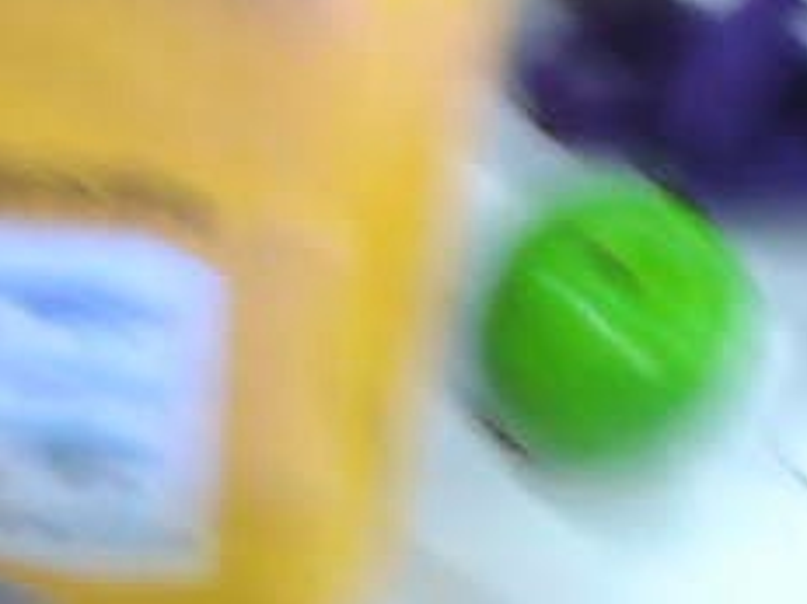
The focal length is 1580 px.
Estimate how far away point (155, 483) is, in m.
0.27
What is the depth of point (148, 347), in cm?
24.8
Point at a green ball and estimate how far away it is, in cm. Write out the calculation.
Location: (620, 308)
Endpoints: (506, 429), (711, 224)
Apparent size = √((711 − 506)² + (429 − 224)²) = 290 px
Actual size ≈ 8.2 cm
Distance = focal length × actual size / apparent size = 1580 × 8.2 / 290 = 44.7 cm
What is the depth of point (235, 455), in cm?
26.9
